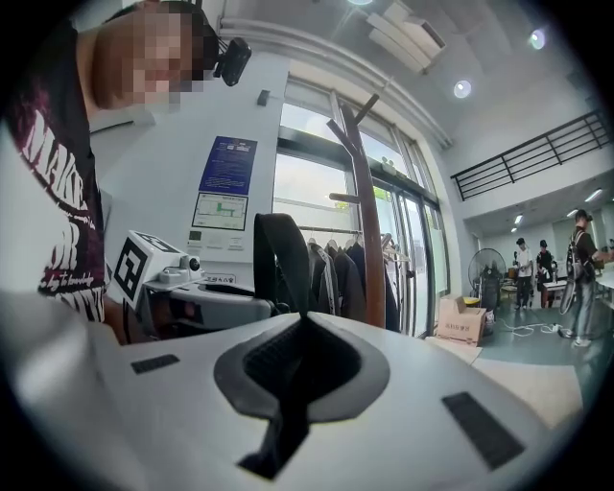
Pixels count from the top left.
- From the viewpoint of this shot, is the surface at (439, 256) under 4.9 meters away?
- Yes.
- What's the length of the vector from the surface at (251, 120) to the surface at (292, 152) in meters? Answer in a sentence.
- The surface at (251, 120) and the surface at (292, 152) are 0.5 meters apart.
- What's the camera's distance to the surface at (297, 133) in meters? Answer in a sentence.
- The photo places the surface at (297, 133) at a depth of 1.3 meters.
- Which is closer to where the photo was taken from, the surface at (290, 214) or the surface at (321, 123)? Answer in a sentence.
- Between the surface at (321, 123) and the surface at (290, 214), the nearer to the camera turns out to be the surface at (290, 214).
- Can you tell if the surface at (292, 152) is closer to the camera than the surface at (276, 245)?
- No.
